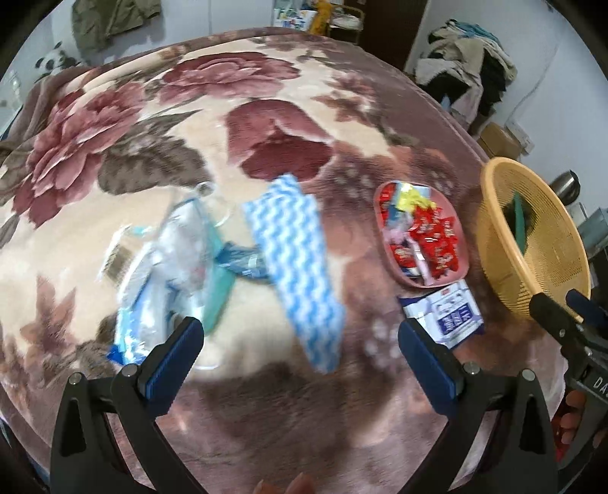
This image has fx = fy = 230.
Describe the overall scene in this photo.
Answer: A bed or similar surface is covered with a floral blanket in cream, pink and brown. Several small items lie on it, including plastic packaging, a patterned cloth and a dish of wrapped sweets. A pile of clothes and some household items can be seen in the background.
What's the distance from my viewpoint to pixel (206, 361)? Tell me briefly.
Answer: Somewhere near 19.5 cm.
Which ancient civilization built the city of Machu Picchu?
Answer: The Inca
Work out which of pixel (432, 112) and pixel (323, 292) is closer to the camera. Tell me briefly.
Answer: I'd say pixel (323, 292).
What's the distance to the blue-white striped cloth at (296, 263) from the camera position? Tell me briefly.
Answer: That's 20.0 cm.
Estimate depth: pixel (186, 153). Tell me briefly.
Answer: Pixel (186, 153) sits about 31.6 cm away.
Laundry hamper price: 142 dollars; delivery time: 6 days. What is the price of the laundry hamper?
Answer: 142 dollars
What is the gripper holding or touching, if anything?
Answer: The gripper's jaws are open and it isn't holding anything.
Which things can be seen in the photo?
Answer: A floral blanket, plastic packages, a blue and white cloth, a pink dish of wrapped items, a blue and white packet, a yellow basket and a pile of clothes.
